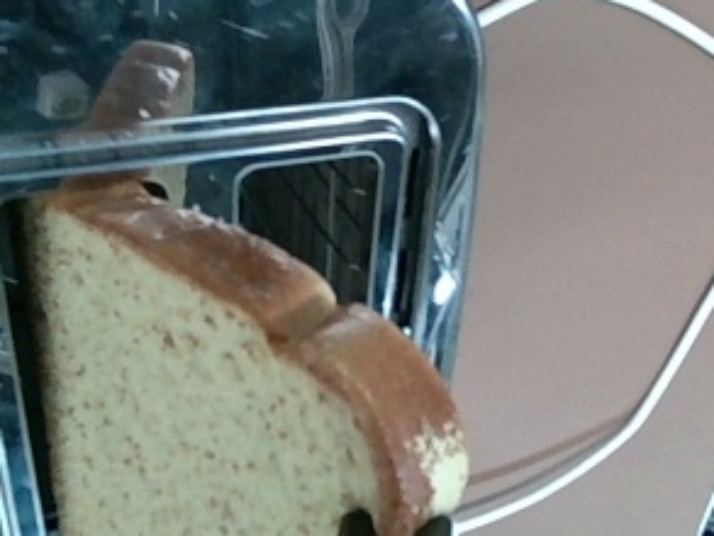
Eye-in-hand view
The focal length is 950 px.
In the comparison between the point at (x=537, y=420) and the point at (x=666, y=108), the closer to the camera is the point at (x=666, y=108).
Seen from the camera, the point at (x=525, y=264) lies at a depth of 534 millimeters.
Of the point at (x=230, y=259) and the point at (x=644, y=461), the lower depth value goes to the point at (x=230, y=259).
The camera is separated from the point at (x=352, y=157) by 229 millimeters.
The z-distance from the camera to the point at (x=629, y=442) is 678 millimeters.
